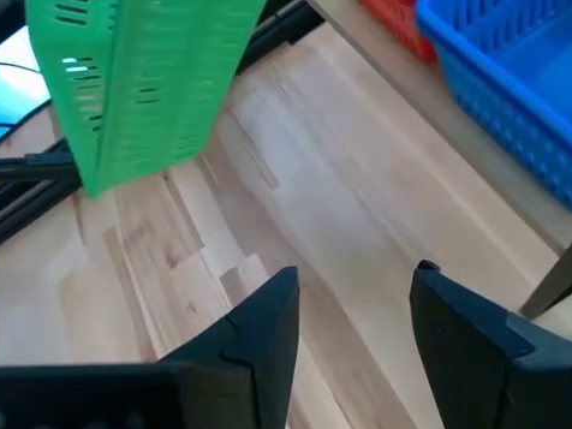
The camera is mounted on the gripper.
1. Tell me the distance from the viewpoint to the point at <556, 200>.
16.6 centimetres
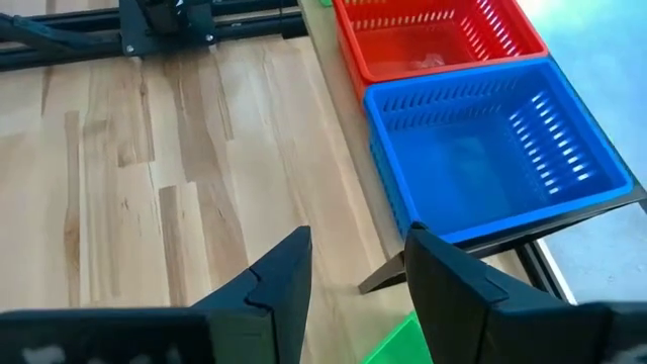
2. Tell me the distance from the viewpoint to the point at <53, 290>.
34.5 centimetres
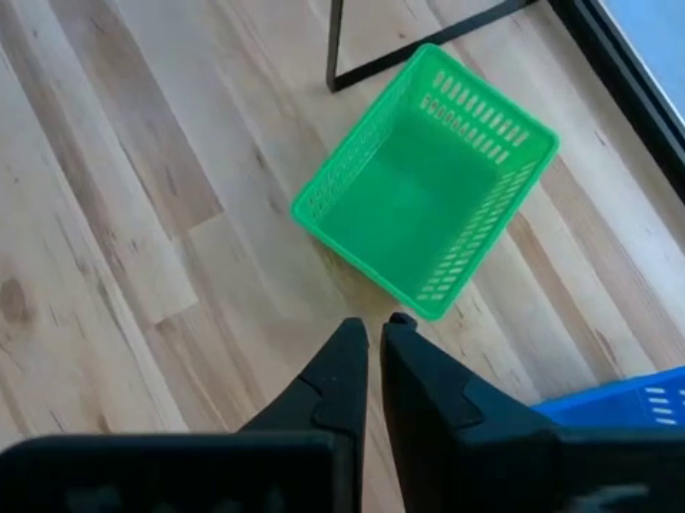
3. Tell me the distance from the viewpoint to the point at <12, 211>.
31.6 centimetres
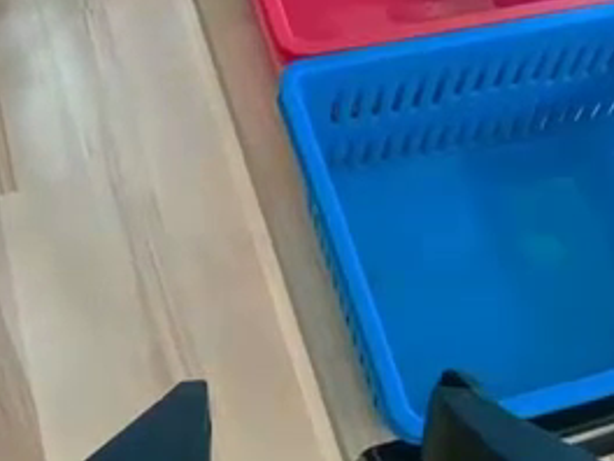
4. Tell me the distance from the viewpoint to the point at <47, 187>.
43.7 centimetres
